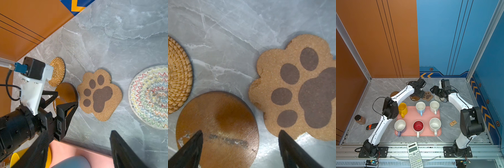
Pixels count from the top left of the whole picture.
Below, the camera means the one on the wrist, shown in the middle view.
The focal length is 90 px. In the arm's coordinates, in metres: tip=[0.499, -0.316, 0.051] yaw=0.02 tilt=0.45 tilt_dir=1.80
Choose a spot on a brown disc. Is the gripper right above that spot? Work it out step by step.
Brown disc: pixel (217, 116)
Going straight down, the gripper lands at: (241, 126)
Error right in the picture ≈ -0.031 m
Error up in the picture ≈ 0.011 m
Picture right, in the arm's axes = (cos(yaw), sin(yaw)) = (cos(0.02), sin(0.02)) = (1.000, 0.020)
Picture up, in the arm's axes = (-sin(yaw), cos(yaw)) = (-0.020, 1.000)
Move = error right × picture right + error up × picture up = -0.031 × (1.000, 0.020) + 0.011 × (-0.020, 1.000) = (-0.031, 0.010) m
New position = tip + move = (0.499, -0.316) + (-0.031, 0.010) = (0.468, -0.306) m
Distance to move = √((-0.031)² + 0.010²) = 0.033 m
Lined up (within 0.02 m)? 0.033 ≥ 0.02, so no
